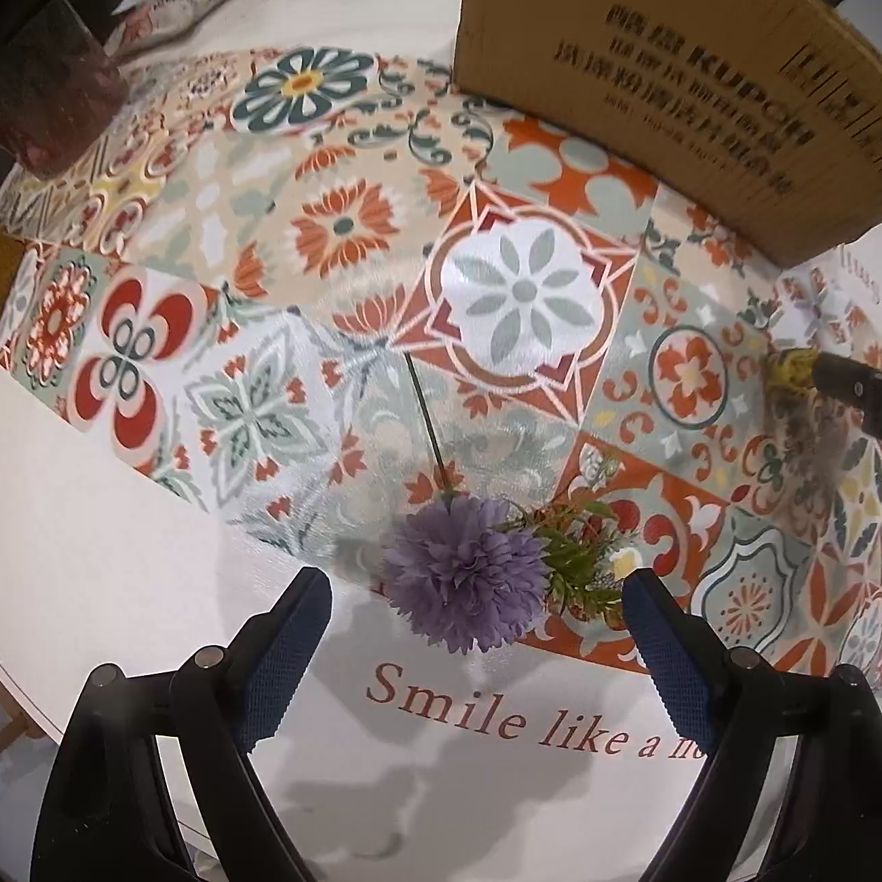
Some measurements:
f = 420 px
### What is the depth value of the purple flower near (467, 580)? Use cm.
12.7

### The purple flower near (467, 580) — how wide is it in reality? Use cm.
5.6

